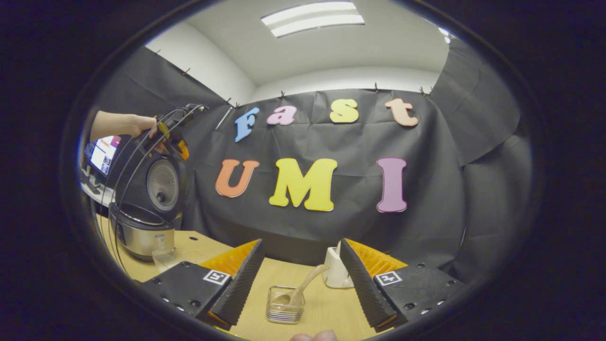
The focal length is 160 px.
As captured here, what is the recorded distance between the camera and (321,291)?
40.4 cm

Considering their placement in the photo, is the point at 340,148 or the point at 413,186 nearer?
the point at 413,186

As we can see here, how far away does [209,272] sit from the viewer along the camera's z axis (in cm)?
7.0

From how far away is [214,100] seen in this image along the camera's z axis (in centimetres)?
121.6

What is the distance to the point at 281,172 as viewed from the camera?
88.2cm

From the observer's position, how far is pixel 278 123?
3.506 ft

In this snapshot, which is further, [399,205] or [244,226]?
[244,226]

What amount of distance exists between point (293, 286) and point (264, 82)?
2958 millimetres

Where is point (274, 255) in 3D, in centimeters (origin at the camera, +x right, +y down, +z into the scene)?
(-14.1, 41.9, 72.5)

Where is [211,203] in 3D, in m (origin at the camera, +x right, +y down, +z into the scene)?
(-0.641, 0.160, 0.974)

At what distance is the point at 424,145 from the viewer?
0.624m

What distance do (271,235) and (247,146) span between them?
0.746 m

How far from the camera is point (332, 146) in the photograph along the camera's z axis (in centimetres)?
83.5

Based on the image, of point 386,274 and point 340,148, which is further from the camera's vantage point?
point 340,148

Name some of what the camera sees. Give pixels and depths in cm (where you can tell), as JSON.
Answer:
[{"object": "white chopstick holder", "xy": [337, 270], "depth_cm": 41.6}, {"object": "small clear container", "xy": [284, 309]}, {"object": "counter", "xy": [331, 308]}, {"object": "wooden spoon", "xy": [303, 286]}]

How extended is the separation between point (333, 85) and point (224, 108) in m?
1.260

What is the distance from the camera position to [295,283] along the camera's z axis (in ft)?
1.515

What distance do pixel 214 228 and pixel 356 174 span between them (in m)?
0.986
